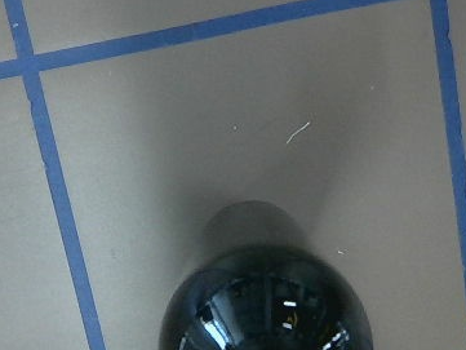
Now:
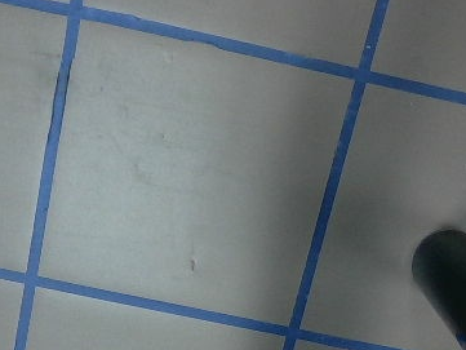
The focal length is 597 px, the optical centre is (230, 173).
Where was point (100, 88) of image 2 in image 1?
out of view
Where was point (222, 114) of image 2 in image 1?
out of view
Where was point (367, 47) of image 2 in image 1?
[14, 26]
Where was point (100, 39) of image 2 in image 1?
out of view
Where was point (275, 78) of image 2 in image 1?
out of view
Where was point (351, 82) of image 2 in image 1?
[18, 79]
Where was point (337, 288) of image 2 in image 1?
[144, 348]
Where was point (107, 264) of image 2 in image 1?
out of view
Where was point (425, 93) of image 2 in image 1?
[122, 52]
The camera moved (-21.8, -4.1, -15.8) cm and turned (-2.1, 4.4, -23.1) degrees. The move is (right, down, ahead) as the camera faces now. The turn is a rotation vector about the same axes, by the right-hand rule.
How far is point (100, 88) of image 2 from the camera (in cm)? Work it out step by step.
Match in image 1: out of view, so can't triangulate
Depth by eye ~ 49.8 cm
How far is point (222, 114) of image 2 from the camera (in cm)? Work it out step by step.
Match in image 1: out of view, so can't triangulate
Depth by eye ~ 50.4 cm
